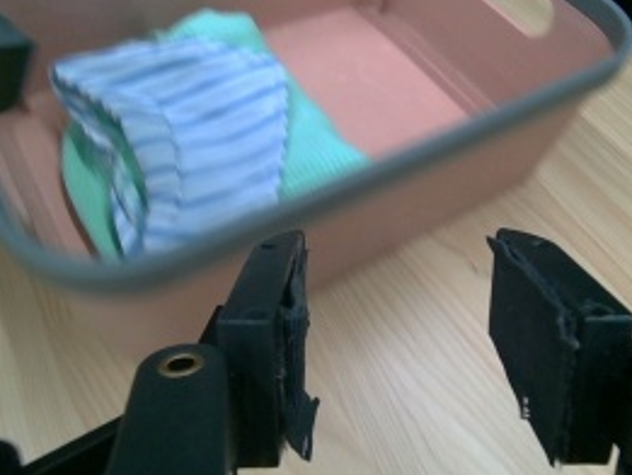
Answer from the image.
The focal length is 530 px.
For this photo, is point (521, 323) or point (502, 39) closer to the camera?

point (521, 323)

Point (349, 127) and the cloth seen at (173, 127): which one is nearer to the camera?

the cloth seen at (173, 127)

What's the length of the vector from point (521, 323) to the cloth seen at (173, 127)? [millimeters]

201 millimetres

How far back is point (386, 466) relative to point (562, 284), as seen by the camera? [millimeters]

128 millimetres

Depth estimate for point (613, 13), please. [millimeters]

238 millimetres

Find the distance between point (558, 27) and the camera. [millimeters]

264 millimetres

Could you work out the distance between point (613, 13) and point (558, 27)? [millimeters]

31 millimetres

